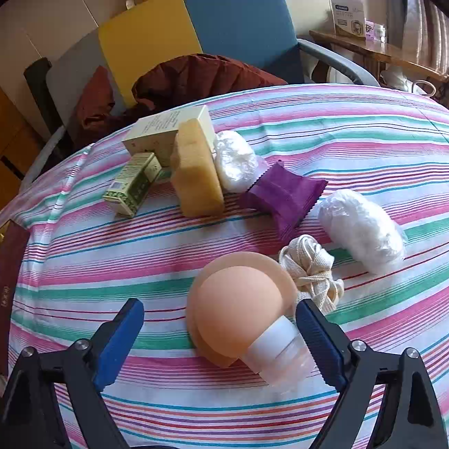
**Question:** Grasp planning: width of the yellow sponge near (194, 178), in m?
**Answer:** about 0.033 m

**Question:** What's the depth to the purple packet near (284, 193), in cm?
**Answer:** about 14.3 cm

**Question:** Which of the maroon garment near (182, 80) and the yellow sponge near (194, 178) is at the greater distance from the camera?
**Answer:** the maroon garment

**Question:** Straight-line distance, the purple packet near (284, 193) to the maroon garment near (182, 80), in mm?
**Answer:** about 446 mm

